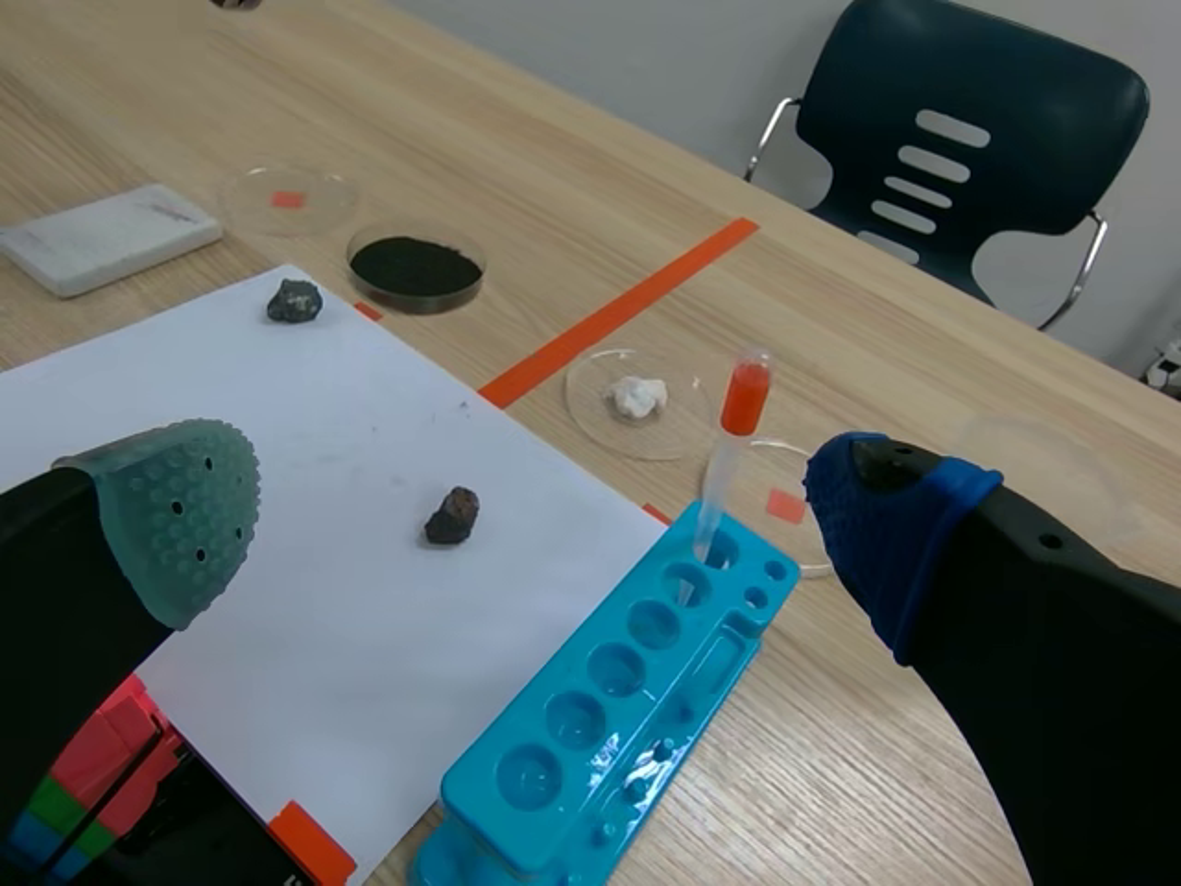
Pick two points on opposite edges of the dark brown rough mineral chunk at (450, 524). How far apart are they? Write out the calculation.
Real size ~ 2.8 cm
Edges: (437, 543), (474, 493)
Apparent size = sqrt((474 - 437)**2 + (543 - 493)**2) = 62 px
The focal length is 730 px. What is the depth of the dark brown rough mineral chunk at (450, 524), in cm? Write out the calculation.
Depth = focal length * real size / apparent size = 730 * 2.8 / 62 = 33.0 cm
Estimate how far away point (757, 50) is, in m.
1.159
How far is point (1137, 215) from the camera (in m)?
1.177
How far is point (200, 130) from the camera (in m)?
0.545
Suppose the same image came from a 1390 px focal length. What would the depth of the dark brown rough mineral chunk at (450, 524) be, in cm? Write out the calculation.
Depth = focal length * real size / apparent size = 1390 * 2.8 / 62 = 62.8 cm
